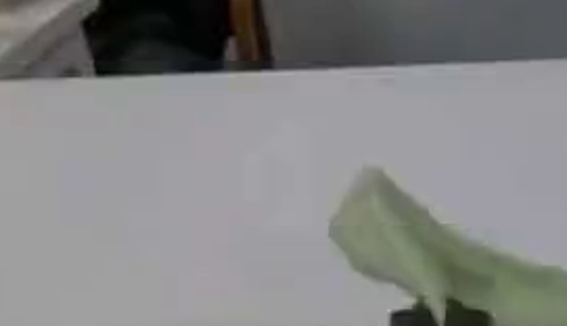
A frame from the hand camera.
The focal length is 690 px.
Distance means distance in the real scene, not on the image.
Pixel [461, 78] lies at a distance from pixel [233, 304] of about 251 mm.
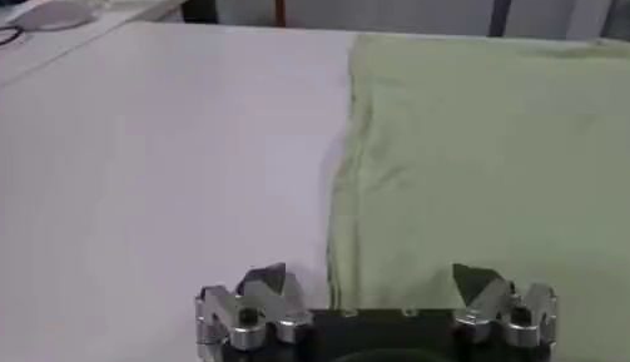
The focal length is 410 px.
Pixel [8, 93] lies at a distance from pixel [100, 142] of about 165 mm.
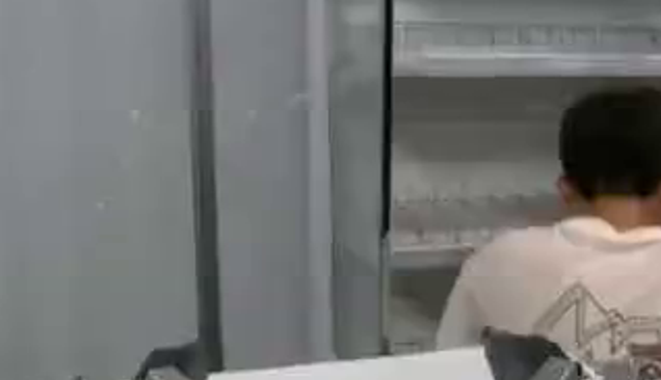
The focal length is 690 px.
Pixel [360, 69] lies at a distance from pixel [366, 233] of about 318 mm.
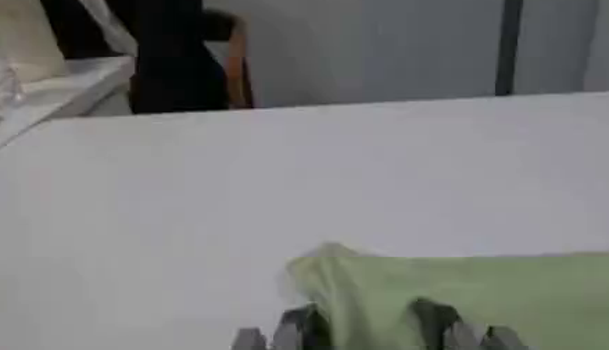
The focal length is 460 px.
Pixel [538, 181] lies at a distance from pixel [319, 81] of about 1539 mm.
